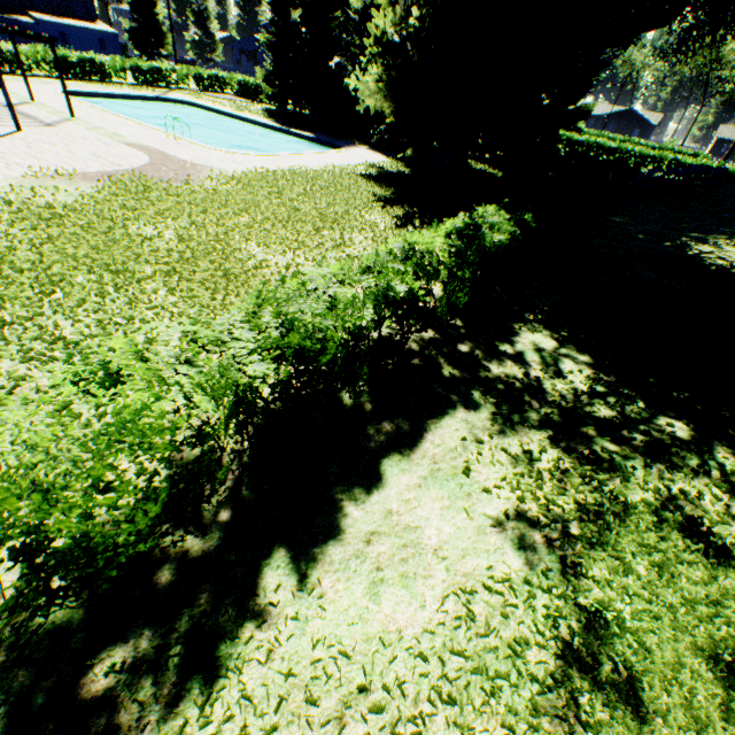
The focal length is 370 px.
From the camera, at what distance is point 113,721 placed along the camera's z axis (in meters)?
2.59

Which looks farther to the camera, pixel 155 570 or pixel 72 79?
pixel 72 79

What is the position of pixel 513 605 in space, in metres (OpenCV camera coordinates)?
(1.32, 2.15, 3.31)

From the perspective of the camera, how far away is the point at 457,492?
14.6 ft

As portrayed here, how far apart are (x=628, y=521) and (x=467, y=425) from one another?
7.03 ft

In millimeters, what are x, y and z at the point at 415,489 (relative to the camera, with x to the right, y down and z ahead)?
(572, 1469, 4414)

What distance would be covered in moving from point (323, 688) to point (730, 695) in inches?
124

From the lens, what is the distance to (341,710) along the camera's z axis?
2703 millimetres

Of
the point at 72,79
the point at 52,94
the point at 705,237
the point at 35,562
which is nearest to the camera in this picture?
the point at 35,562

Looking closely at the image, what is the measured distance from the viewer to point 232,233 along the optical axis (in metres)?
10.0

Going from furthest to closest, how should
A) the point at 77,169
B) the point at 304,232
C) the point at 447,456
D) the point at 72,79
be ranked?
the point at 72,79 > the point at 77,169 > the point at 304,232 > the point at 447,456

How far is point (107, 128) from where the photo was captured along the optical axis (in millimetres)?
18453

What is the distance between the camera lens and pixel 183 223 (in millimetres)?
10234

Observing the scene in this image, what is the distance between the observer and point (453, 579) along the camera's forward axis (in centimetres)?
359

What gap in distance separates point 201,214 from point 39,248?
4135 millimetres

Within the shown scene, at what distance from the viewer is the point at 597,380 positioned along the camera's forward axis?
265 inches

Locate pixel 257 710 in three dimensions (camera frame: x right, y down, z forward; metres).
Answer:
(-0.80, 2.52, 2.70)

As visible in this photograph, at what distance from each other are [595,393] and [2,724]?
782 centimetres

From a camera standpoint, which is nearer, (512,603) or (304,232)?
(512,603)

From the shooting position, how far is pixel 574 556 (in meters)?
3.80

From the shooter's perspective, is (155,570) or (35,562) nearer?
(35,562)

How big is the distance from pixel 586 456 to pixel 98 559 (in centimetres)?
548

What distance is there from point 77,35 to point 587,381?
8022cm
